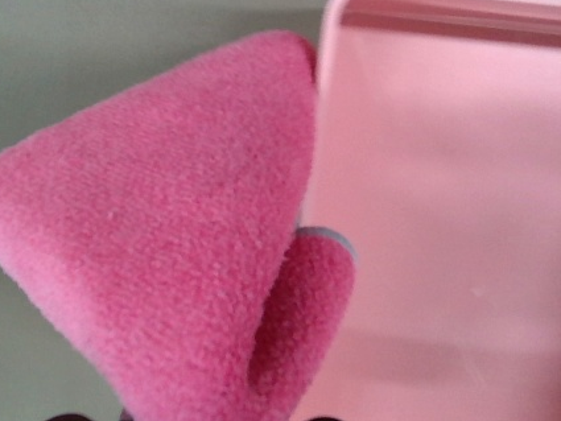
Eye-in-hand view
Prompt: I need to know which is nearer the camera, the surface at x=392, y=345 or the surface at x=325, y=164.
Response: the surface at x=325, y=164

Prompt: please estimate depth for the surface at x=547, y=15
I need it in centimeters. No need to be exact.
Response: 20 cm

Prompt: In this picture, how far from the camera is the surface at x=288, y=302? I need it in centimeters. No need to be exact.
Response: 13 cm

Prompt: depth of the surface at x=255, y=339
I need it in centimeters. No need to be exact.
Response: 12 cm

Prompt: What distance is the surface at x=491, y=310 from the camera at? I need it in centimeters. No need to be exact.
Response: 33 cm

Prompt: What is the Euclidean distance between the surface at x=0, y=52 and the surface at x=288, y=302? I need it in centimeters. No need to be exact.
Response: 25 cm

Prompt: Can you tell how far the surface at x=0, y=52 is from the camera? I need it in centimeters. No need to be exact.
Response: 27 cm

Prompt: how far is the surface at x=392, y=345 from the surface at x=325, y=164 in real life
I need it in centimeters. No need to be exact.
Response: 13 cm

